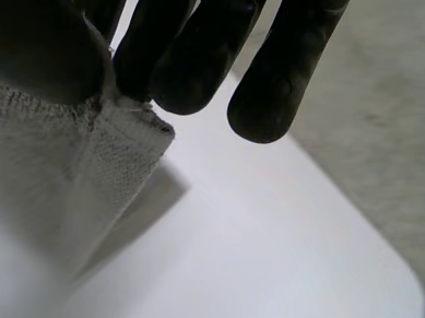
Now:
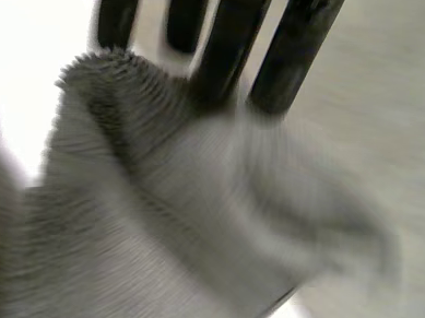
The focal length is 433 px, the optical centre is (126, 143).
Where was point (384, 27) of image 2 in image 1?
out of view
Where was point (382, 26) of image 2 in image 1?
out of view
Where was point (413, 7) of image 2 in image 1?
out of view
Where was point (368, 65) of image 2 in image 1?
out of view
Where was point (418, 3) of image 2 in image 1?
out of view
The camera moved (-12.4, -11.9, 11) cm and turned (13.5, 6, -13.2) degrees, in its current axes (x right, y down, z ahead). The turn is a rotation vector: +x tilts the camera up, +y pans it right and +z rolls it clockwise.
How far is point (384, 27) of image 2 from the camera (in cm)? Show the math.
Same point in image 1: out of view, so can't triangulate
Depth by eye: about 56.2 cm
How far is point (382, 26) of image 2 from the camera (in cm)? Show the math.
Same point in image 1: out of view, so can't triangulate
Depth by eye: about 56.3 cm
